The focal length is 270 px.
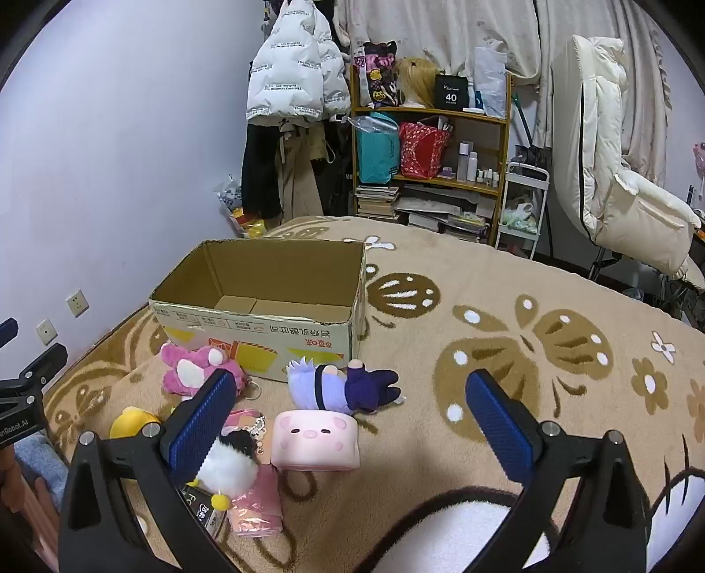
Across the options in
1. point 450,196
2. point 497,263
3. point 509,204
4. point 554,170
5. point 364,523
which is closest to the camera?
point 364,523

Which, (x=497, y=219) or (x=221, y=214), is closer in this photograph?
(x=497, y=219)

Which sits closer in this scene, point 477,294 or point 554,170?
point 477,294

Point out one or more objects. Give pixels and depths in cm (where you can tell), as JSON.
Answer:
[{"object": "cluttered shelf", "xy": [432, 146], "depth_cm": 100.9}, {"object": "pink plush", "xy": [194, 366], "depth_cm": 26.0}, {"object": "pink pig cushion", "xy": [315, 439], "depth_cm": 19.9}, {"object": "yellow plush", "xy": [130, 421]}, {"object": "empty open cardboard box", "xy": [265, 326], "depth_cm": 24.1}, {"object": "patterned beige blanket", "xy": [507, 309], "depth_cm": 39.0}]

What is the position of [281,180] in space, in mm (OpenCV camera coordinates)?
(-327, -527, 1171)

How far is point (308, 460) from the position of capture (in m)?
0.19

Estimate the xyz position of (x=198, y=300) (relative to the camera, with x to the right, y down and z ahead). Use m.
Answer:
(-0.226, 0.012, 0.359)

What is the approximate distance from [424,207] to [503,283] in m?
0.83

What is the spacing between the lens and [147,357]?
33.4 cm

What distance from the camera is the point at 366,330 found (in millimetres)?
372

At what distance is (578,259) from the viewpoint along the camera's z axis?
112.6 centimetres

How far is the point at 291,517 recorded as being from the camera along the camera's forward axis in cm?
17.6

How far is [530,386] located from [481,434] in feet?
0.32

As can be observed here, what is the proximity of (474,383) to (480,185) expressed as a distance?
1.21 m

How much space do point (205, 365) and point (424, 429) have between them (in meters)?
0.24

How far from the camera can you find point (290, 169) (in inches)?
45.31

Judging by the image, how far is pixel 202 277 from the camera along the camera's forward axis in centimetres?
36.7

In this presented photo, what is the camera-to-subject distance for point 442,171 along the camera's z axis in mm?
1145
